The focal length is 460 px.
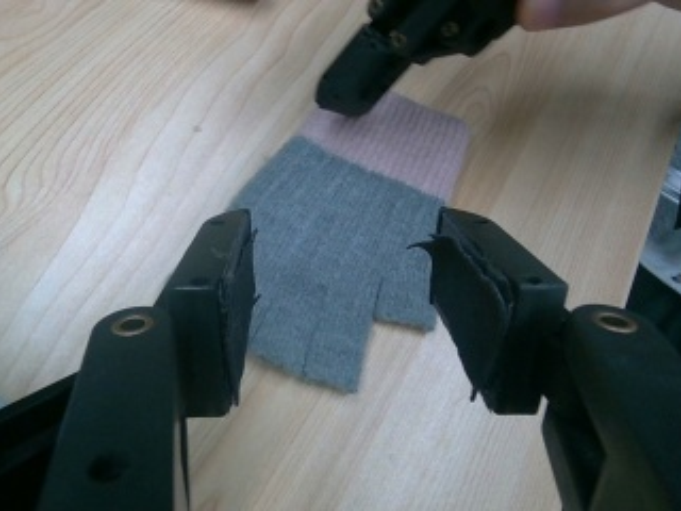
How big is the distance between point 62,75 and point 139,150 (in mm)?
62

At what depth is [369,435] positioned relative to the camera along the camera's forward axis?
0.636 feet

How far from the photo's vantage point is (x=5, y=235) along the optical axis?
0.639 ft

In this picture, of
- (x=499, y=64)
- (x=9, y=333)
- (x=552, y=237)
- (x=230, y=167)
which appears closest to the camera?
(x=9, y=333)

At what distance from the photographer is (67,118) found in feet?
0.732

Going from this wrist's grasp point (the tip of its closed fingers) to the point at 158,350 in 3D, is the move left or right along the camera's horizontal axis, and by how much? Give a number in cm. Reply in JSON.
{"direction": "left", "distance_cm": 2.5}

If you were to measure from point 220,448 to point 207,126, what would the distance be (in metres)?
0.156

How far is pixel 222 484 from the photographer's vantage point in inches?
6.90

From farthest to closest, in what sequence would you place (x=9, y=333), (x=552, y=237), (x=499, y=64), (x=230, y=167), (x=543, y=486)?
(x=499, y=64), (x=552, y=237), (x=230, y=167), (x=543, y=486), (x=9, y=333)

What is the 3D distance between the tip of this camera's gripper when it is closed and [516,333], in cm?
4.5

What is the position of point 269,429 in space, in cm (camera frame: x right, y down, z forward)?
(-2.9, 7.1, 18.6)

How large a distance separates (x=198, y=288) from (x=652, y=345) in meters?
0.070

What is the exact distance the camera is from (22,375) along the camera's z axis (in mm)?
175

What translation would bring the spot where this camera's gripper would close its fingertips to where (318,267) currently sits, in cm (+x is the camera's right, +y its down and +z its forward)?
(-0.9, 1.0, 11.0)

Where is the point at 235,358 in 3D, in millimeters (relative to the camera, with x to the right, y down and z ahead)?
(-20, 19, 84)

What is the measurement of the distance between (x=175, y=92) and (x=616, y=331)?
0.769 ft

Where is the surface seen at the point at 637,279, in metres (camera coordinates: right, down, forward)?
(0.158, 0.013, 0.255)

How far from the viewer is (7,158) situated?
20.9 cm

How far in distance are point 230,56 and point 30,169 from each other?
121 mm

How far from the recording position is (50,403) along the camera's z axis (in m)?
0.067

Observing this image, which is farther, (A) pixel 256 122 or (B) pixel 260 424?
(A) pixel 256 122

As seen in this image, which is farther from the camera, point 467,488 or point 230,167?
point 230,167

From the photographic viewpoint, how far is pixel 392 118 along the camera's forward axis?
0.262 metres

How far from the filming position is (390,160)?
25.0 centimetres

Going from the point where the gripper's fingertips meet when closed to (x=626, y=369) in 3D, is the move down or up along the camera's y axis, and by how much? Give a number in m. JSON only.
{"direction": "down", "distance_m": 0.020}

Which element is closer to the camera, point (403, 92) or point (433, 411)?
point (433, 411)

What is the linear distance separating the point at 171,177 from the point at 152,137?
0.085 ft
